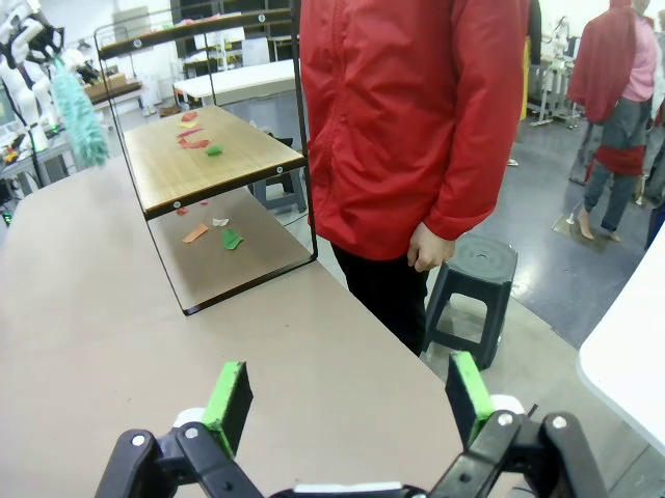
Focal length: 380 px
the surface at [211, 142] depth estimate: 52 cm
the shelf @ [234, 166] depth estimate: 44 cm
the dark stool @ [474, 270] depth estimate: 118 cm
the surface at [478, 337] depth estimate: 142 cm
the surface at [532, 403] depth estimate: 115 cm
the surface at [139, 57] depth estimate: 448 cm
